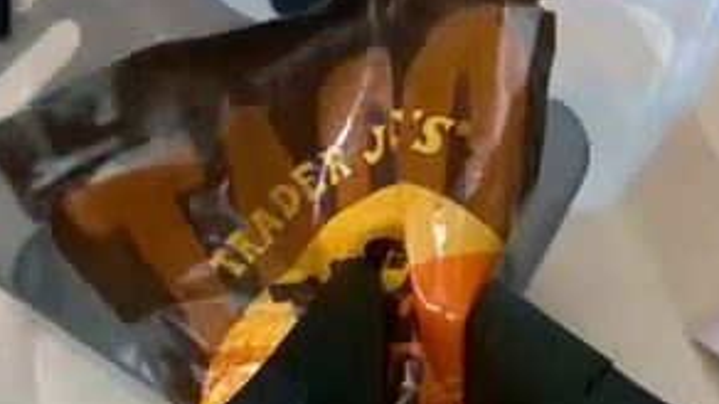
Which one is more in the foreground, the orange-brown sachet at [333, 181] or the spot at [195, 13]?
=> orange-brown sachet at [333, 181]
